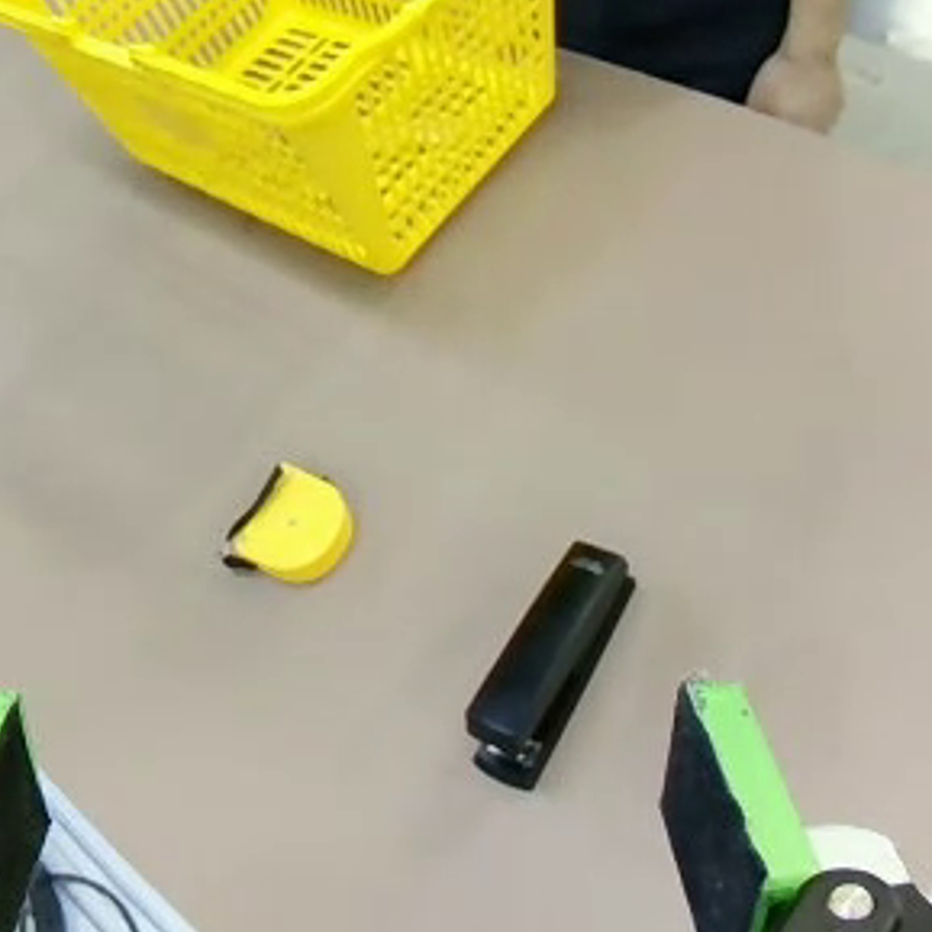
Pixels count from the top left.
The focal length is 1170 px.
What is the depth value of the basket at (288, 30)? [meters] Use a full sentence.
Looking through the camera, the basket at (288, 30) is about 0.933 meters away.
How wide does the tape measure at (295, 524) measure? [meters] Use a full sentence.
The width across the tape measure at (295, 524) works out to 0.061 meters.
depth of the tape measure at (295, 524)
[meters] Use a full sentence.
The z-distance from the camera to the tape measure at (295, 524) is 0.623 meters.
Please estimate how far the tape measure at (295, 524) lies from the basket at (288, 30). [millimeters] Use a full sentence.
The vector from the tape measure at (295, 524) to the basket at (288, 30) has a length of 470 millimeters.
